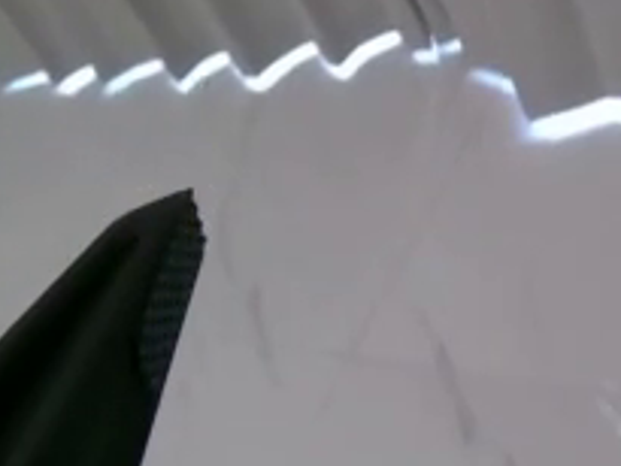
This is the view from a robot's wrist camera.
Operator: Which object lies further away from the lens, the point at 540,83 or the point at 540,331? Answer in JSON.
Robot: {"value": "point at 540,83"}
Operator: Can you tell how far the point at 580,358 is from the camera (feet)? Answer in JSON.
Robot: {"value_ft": 4.0}
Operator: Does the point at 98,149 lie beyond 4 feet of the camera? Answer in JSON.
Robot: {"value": true}
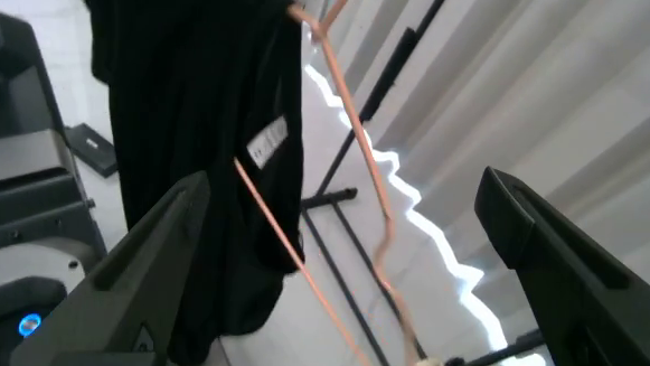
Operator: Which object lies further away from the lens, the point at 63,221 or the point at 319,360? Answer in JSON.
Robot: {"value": "point at 319,360"}
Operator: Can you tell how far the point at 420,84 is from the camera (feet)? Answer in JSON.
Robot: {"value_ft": 4.8}
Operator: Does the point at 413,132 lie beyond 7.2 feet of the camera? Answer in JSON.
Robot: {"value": false}
